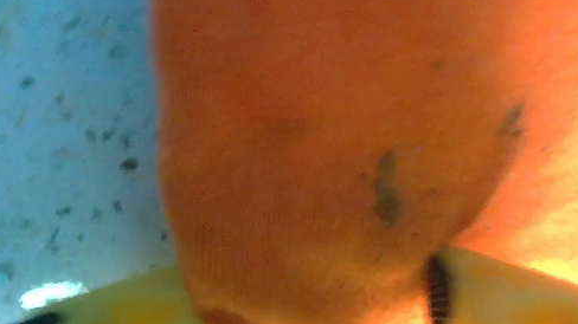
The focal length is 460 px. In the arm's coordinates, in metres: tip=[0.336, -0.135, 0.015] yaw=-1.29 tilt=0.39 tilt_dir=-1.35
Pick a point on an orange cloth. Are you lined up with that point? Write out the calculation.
Orange cloth: pixel (386, 21)
Where the gripper would land: (341, 267)
Error right in the picture: about 0.007 m
Error up in the picture: about 0.051 m
Picture right, in the arm's axes = (cos(yaw), sin(yaw)) = (cos(-1.29), sin(-1.29)) = (0.277, -0.961)
Picture up, in the arm's axes = (-sin(yaw), cos(yaw)) = (0.961, 0.277)
Move = error right * picture right + error up * picture up = 0.007 * (0.277, -0.961) + 0.051 * (0.961, 0.277) = (0.051, 0.007) m
New position = tip + move = (0.336, -0.135) + (0.051, 0.007) = (0.387, -0.128) m
Length of the move = sqrt(0.051^2 + 0.007^2) = 0.051 m
Lined up (within 0.02 m)? 0.051 >= 0.02, so no
